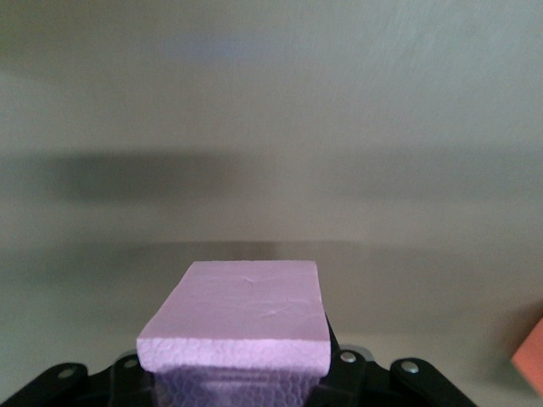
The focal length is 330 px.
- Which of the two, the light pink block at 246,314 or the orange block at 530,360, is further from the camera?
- The orange block
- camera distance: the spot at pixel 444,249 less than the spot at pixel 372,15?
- Nope
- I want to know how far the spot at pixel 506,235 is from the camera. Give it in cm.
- 20.9 cm
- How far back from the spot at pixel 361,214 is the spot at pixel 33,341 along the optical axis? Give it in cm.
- 3.6 cm
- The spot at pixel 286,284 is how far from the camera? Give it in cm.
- 13.3 cm
